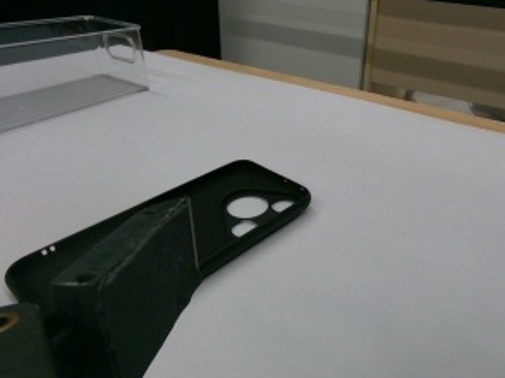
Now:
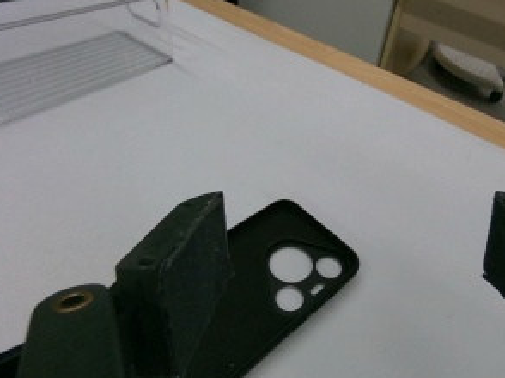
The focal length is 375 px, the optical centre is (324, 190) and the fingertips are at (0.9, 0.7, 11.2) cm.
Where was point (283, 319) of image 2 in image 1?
[237, 242]
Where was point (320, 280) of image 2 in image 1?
[274, 214]
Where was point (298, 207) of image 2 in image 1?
[256, 164]
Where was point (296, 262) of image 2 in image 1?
[253, 205]
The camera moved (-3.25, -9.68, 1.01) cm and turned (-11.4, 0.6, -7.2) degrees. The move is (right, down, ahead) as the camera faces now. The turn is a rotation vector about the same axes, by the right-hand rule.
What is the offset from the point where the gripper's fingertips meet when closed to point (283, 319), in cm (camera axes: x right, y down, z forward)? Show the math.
In image 1: (237, 242)
Lens distortion: small
Without the rotation = (237, 242) rotated by (11.4, -0.6, 7.2) degrees = (232, 156)
Disparity in y = 156 - 319 = -163 px
Pixels from centre = 156 - 190 = -34 px
Depth = (focal length * move down - pixels from centre * move ahead) / disparity = (375 * (-9.68) - (-34) * 1.01) / (-163) = (-3630 - (-34.34)) / (-163) = -3595.66 / (-163) = 22.1 cm
Right of the camera = (x - centre x) * depth / focal length = (283 - 324) * 22.1 / 375 = -2.4 cm
Down from the camera = (y - centre y) * depth / focal length = (319 - 190) * 22.1 / 375 = 7.6 cm
Offset = (right, down, depth) - fingertips = (-2.4, 7.6, 22.1) - (0.9, 0.7, 11.2) = (-3.3, 6.9, 10.9) cm
Between the fingers? no
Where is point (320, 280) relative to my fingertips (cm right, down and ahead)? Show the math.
In image 1: (274, 214)
Lens distortion: small
Without the rotation = (274, 214) rotated by (11.4, -0.6, 7.2) degrees = (272, 132)
Disparity in y = 132 - 280 = -148 px
Pixels from centre = 132 - 190 = -58 px
Depth = (focal length * move down - pixels from centre * move ahead) / disparity = (375 * (-9.68) - (-58) * 1.01) / (-148) = (-3630 - (-58.58)) / (-148) = -3571.42 / (-148) = 24.1 cm
Right of the camera = (x - centre x) * depth / focal length = (320 - 324) * 24.1 / 375 = -0.3 cm
Down from the camera = (y - centre y) * depth / focal length = (280 - 190) * 24.1 / 375 = 5.8 cm
Offset = (right, down, depth) - fingertips = (-0.3, 5.8, 24.1) - (0.9, 0.7, 11.2) = (-1.2, 5.1, 12.9) cm
Between the fingers? no
